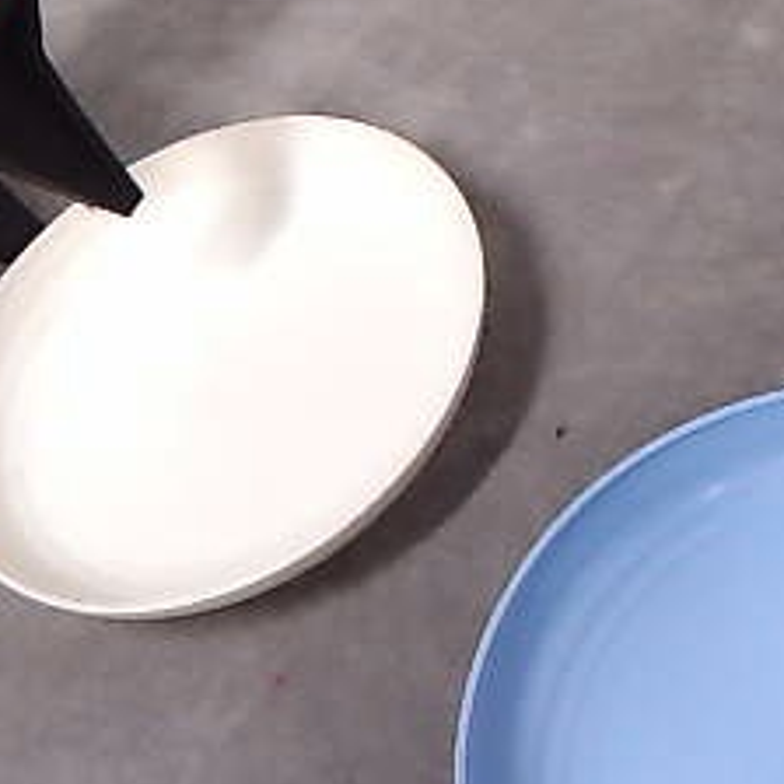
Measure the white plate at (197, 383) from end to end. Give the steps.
Actual span ≈ 19.4 cm
Opposite edges: (4, 578), (424, 157)
Span in pixels = √((424 − 4)² + (578 − 157)²) = 595 px
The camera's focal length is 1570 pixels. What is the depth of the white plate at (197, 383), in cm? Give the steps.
Distance = focal length × actual span / span in pixels = 1570 × 19.4 / 595 = 51.2 cm
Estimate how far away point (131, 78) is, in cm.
67.3
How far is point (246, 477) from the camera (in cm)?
49.5
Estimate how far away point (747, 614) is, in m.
0.402
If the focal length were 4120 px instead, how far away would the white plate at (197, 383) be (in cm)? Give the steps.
Distance = focal length × actual span / span in pixels = 4120 × 19.4 / 595 = 134.3 cm
